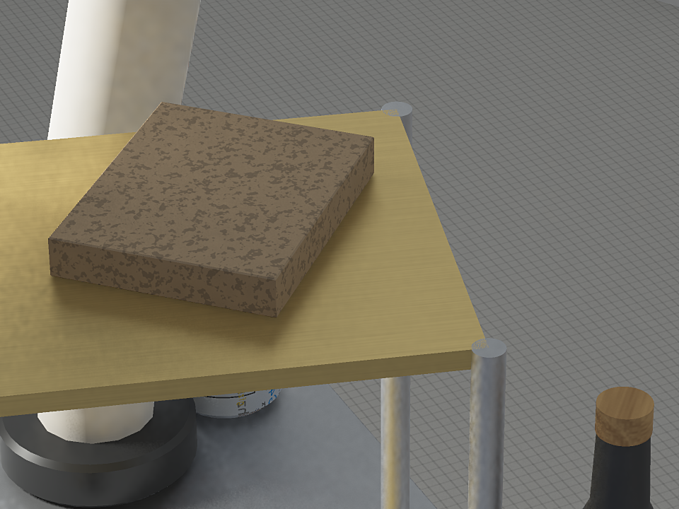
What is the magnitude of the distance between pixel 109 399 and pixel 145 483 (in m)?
0.46

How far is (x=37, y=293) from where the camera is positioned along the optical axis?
1561 millimetres

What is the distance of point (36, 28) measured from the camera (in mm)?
4490

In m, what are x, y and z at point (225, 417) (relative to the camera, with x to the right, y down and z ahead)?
(-0.079, 0.113, 2.033)

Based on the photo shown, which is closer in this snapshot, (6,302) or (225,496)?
(6,302)

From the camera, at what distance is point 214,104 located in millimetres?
4281

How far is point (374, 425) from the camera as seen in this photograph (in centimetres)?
358.8

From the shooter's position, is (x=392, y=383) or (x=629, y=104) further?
(x=629, y=104)

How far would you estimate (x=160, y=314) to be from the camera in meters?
1.54

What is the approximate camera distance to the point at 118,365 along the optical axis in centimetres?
150.3

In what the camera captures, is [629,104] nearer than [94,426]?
No

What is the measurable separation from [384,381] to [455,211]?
2203 mm

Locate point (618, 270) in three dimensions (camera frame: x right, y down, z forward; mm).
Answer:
(369, 21, 3888)

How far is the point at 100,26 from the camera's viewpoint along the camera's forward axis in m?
1.75

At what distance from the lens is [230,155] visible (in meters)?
1.64

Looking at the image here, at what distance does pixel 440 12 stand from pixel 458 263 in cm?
73.1

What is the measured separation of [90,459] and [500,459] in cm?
46.5

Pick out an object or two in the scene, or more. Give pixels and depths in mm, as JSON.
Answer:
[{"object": "box", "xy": [213, 208], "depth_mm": 1587}]
